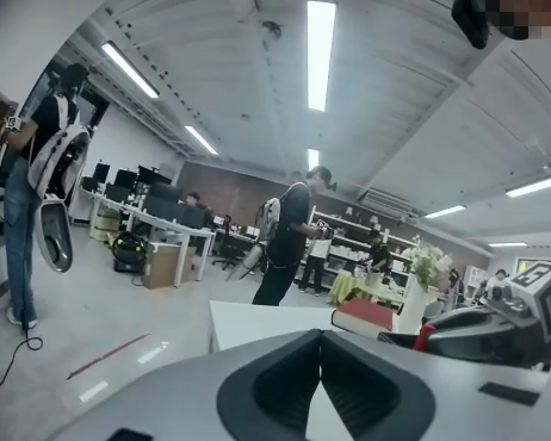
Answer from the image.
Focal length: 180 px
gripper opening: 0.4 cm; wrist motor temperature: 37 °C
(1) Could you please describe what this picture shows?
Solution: It shows a tilted wide-angle view of a bright indoor workspace with several people, some wearing backpack-like gear, along with desks, monitors, shelves, and a white table in front of the gripper.
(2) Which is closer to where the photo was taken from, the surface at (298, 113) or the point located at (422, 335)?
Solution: point located at (422, 335)
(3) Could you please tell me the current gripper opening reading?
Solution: The gripper opening reads 0.4 cm.
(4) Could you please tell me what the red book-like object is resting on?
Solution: It is resting on the white table.
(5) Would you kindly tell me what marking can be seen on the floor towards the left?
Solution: A red stripe
